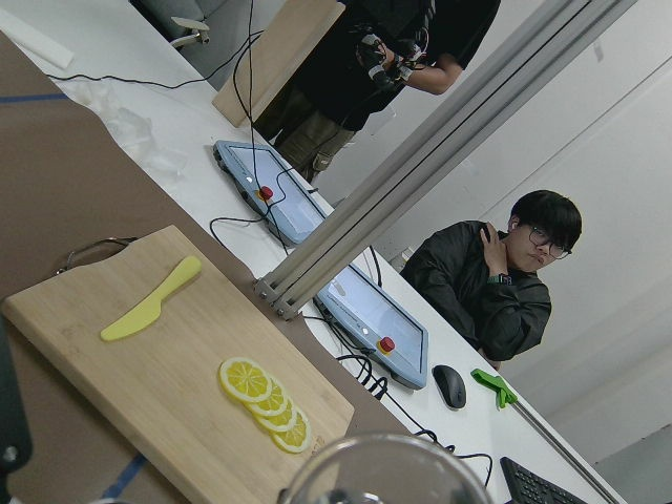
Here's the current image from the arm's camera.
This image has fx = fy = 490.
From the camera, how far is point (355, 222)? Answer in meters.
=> 0.59 m.
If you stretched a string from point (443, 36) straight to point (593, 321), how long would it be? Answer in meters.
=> 1.76 m.
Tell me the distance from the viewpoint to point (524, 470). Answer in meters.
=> 1.07 m.
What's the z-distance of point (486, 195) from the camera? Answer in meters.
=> 2.45 m.
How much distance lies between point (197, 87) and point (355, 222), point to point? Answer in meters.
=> 0.86 m.
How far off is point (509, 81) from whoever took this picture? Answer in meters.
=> 0.50 m.
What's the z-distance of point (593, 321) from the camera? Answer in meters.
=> 2.50 m.
